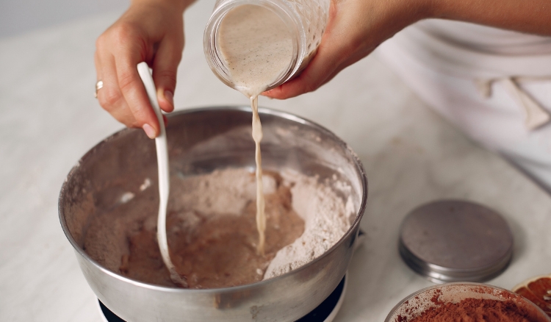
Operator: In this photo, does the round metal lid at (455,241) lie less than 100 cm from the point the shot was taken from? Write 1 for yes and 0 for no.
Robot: 1
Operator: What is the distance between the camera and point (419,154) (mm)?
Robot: around 699 mm
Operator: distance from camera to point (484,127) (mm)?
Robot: around 711 mm
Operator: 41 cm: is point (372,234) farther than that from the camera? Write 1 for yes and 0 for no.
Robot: 1
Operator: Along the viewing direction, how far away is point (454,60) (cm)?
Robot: around 70.9 cm
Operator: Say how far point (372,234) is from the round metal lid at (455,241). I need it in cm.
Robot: around 6.8 cm
